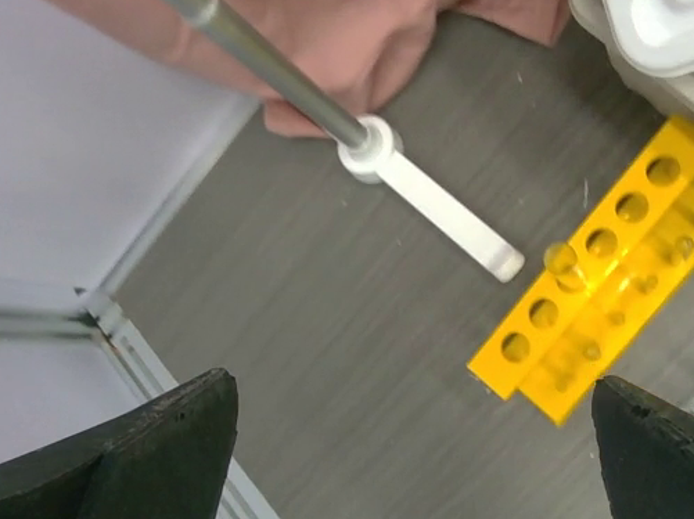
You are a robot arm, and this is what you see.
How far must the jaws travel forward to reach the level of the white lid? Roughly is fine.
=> 10 inches.
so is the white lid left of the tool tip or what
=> No.
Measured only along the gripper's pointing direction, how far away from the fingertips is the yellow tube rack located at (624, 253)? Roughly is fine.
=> 8 inches.
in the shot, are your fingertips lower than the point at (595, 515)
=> No.
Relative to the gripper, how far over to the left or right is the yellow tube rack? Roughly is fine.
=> 6 inches to the right.
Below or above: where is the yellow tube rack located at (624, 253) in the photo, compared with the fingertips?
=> Above.
